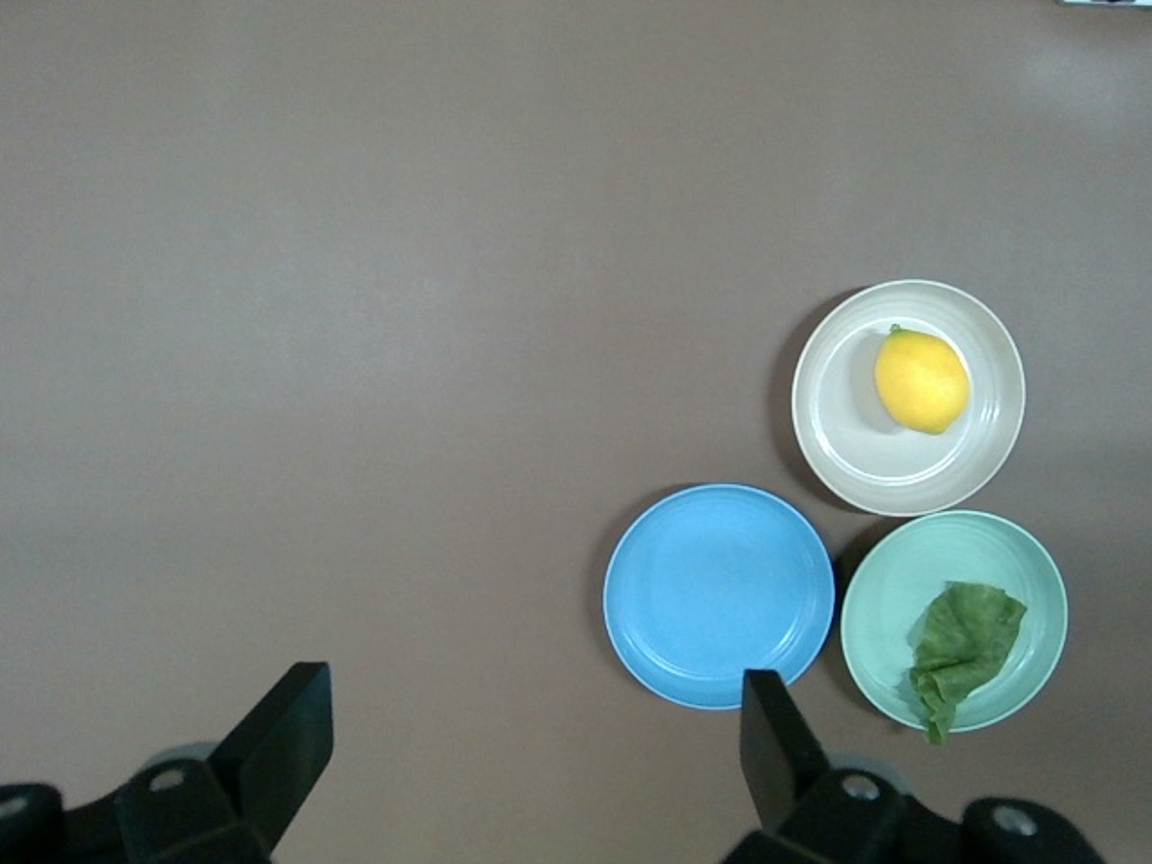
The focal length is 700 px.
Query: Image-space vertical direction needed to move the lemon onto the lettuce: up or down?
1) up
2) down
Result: 2
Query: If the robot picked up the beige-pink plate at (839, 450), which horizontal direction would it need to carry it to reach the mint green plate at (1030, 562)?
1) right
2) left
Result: 1
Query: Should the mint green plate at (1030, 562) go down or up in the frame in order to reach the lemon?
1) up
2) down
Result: 1
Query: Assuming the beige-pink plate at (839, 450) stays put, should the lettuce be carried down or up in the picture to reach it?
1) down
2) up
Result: 2
